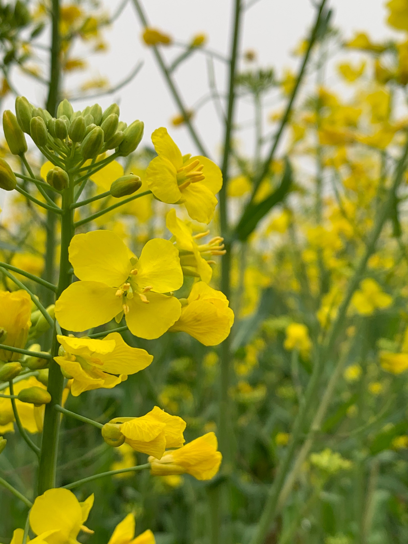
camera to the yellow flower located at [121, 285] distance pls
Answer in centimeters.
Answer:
11.6 cm.
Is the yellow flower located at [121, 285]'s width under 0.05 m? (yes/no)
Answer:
Yes.
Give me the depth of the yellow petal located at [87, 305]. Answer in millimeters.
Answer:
111 mm.
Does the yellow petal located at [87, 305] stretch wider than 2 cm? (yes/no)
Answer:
No.
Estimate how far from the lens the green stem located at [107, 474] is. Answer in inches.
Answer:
4.4 in.
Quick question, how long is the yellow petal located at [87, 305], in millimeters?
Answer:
10 mm.
